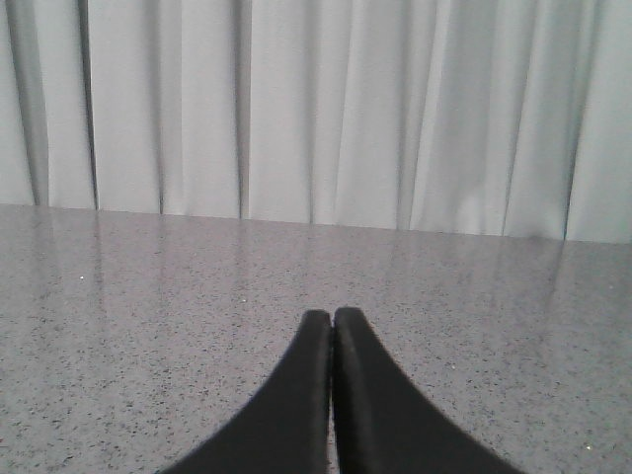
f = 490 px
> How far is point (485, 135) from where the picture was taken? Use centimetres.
Roughly 75.4cm.
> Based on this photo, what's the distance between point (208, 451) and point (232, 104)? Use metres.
It's about 0.728m.
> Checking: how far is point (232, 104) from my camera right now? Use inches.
Point (232, 104) sits about 29.7in away.
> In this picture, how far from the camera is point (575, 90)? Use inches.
The camera is 28.4in from point (575, 90).
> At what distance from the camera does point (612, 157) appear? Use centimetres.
It's 72.2cm away.
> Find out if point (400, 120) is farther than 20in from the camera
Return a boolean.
true
